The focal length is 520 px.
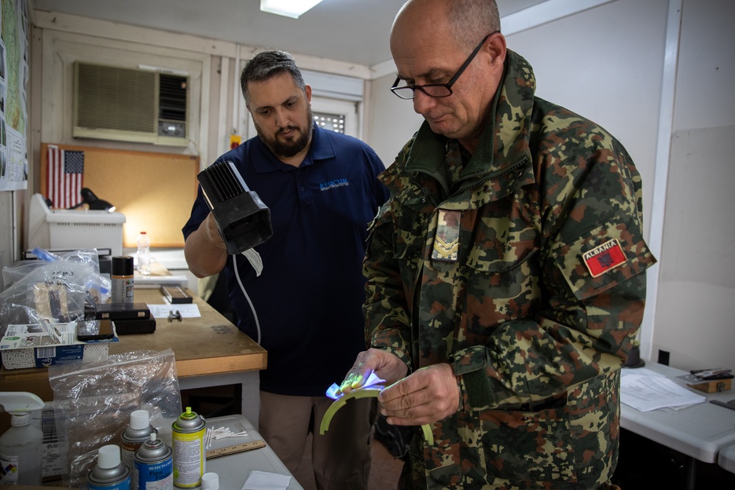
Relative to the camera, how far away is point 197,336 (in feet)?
5.78

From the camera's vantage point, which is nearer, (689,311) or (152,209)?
(689,311)

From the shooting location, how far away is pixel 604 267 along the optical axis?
2.90 feet

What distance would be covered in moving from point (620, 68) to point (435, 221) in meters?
2.15

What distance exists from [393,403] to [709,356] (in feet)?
6.64

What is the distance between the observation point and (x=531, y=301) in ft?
3.35

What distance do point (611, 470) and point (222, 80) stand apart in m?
4.01

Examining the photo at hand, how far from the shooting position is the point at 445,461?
3.62 ft

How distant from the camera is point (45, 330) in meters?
1.41

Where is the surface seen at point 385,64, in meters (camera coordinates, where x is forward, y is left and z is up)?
(4.60, -0.16, 1.59)

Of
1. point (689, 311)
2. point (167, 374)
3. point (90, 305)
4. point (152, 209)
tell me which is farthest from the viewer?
point (152, 209)

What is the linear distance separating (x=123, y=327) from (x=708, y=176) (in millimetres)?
2461

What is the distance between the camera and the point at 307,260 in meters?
1.77

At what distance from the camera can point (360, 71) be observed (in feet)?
15.6

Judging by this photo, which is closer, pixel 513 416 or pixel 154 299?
pixel 513 416

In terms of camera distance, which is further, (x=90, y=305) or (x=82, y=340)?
(x=90, y=305)

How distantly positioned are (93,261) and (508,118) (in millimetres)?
2003

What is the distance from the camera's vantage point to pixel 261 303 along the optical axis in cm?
178

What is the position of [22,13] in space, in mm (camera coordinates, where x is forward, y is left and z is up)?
(2614, 1742, 1168)

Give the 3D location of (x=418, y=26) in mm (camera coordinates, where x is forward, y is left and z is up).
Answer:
(1019, -100, 428)

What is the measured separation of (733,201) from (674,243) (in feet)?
1.01

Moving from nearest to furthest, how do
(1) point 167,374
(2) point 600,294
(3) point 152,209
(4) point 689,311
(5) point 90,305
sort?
(2) point 600,294, (1) point 167,374, (5) point 90,305, (4) point 689,311, (3) point 152,209

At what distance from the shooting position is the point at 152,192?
13.5ft
